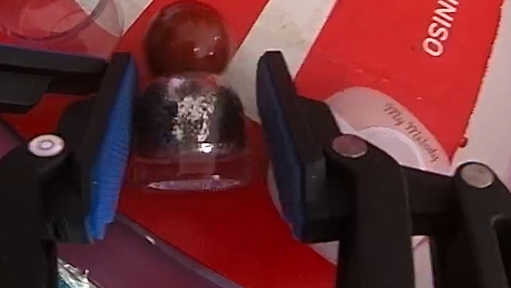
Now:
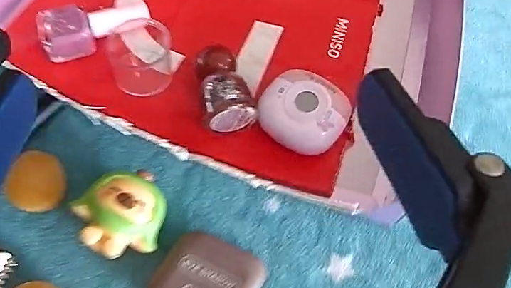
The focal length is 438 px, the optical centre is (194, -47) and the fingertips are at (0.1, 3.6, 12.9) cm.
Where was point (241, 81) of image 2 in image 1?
[232, 101]
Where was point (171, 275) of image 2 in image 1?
out of view
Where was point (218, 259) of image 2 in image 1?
out of view
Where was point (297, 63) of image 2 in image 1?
[365, 57]
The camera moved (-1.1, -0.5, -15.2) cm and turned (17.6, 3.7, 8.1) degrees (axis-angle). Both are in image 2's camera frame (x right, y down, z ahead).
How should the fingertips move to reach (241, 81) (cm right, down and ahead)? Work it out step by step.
Match in image 1: (232, 101)
Lens distortion: small
Without the rotation = (232, 101) rotated by (-17.6, -3.7, -8.1) degrees = (242, 266)
Shift in y = 266 - 81 = 185 px
Pixels from centre = 266 - (-47) = 313 px
Depth = (focal length * move down - pixels from centre * move ahead) / shift = (438 * (-0.5) - 313 * (-15.2)) / 185 = (-219 - (-4757.6)) / 185 = 4538.6 / 185 = 24.5 cm
Right of the camera ~ 2.7 cm
Down from the camera ~ 7.4 cm
Offset = (right, down, depth) - fingertips = (2.7, 7.4, 24.5) - (0.1, 3.6, 12.9) = (2.6, 3.8, 11.6) cm
Between the fingers? no
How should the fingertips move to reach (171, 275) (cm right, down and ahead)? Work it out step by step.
Match in image 1: out of view, so can't triangulate
Depth by eye ~ 16.7 cm
Right of the camera ~ -1.1 cm
Down from the camera ~ 15.3 cm
Offset = (right, down, depth) - fingertips = (-1.1, 15.3, 16.7) - (0.1, 3.6, 12.9) = (-1.2, 11.7, 3.8) cm
Between the fingers? no
